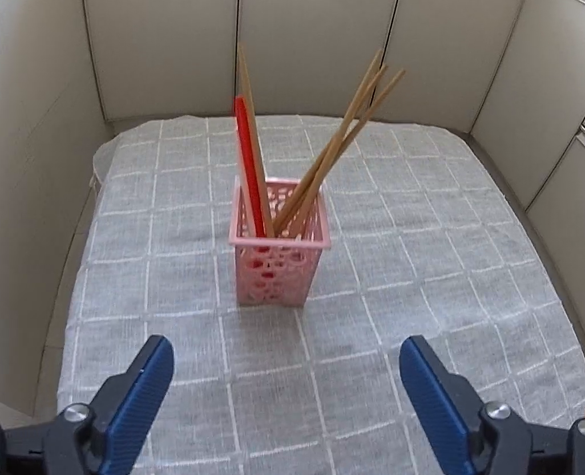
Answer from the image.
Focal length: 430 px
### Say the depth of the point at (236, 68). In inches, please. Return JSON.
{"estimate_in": 33.3}

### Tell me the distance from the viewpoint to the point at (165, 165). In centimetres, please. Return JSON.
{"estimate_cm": 45.6}

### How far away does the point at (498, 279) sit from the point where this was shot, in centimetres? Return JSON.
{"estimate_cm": 39.8}

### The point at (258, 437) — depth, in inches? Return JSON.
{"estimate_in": 10.2}

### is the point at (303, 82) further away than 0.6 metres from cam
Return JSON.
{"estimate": true}

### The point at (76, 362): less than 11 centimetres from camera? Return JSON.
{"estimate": false}

